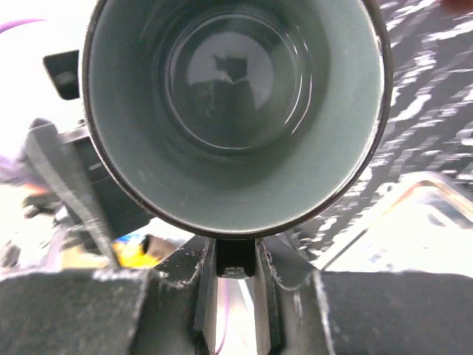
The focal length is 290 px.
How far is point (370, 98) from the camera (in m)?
0.100
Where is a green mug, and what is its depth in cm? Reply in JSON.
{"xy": [237, 112], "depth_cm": 15.3}
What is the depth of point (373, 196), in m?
0.465
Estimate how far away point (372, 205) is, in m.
0.460
